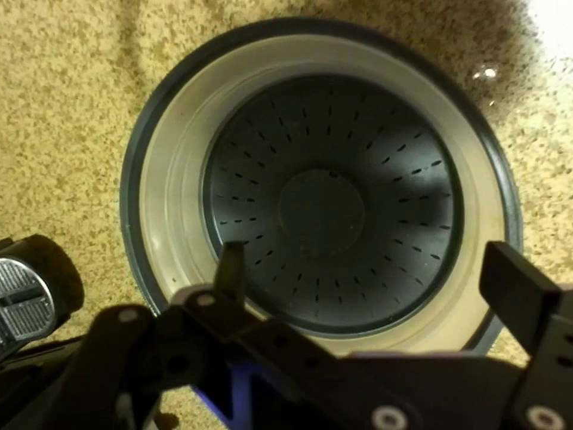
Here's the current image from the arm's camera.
How far is the colander located at (320, 212) from where the picture was taken? Give it in metres. -> 0.347 metres
How far from the camera would you say the surface at (30, 278) is? Give it in metres. -> 0.414 metres
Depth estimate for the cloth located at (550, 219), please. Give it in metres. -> cloth not visible
